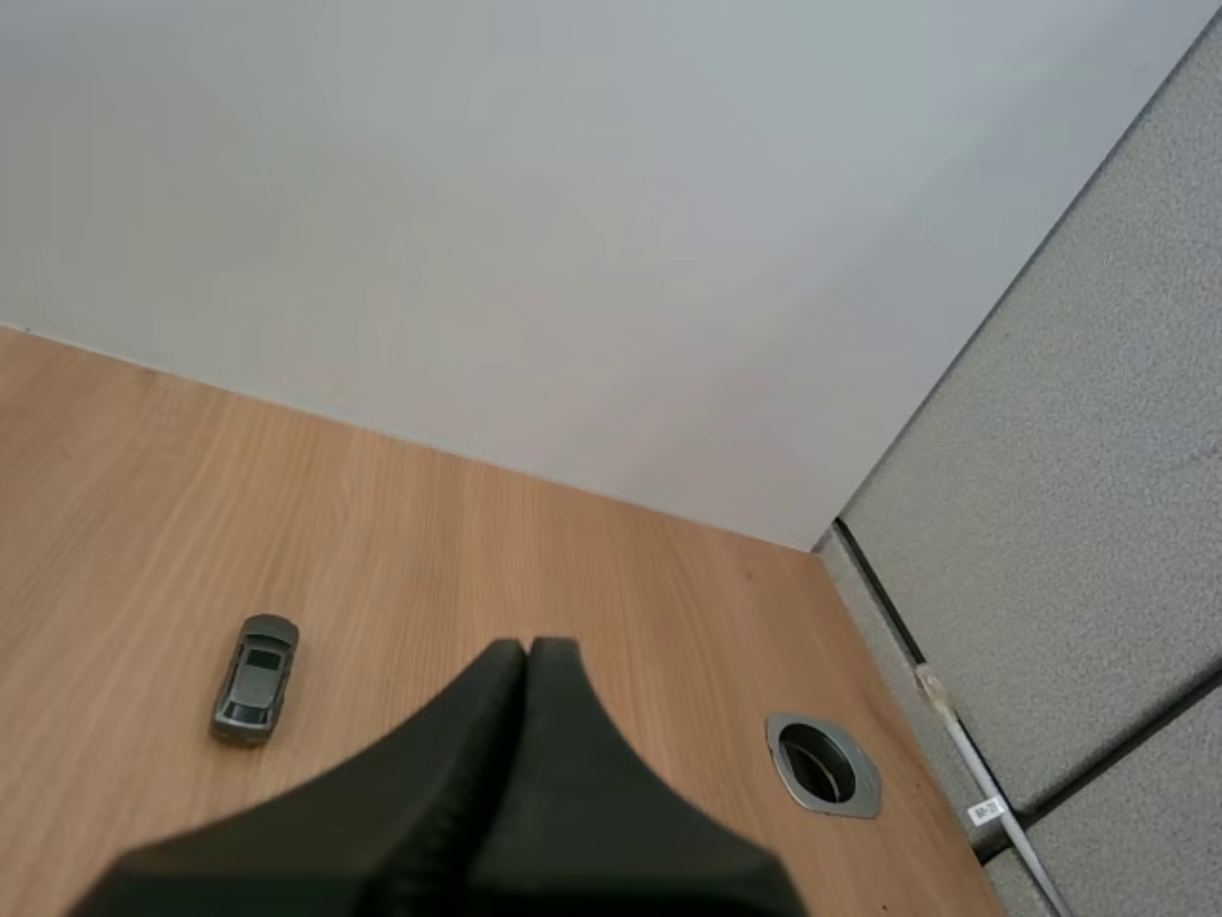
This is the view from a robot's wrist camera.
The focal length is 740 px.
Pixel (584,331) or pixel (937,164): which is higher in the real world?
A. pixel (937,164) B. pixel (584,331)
A
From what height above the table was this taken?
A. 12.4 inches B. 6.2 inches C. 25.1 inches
A
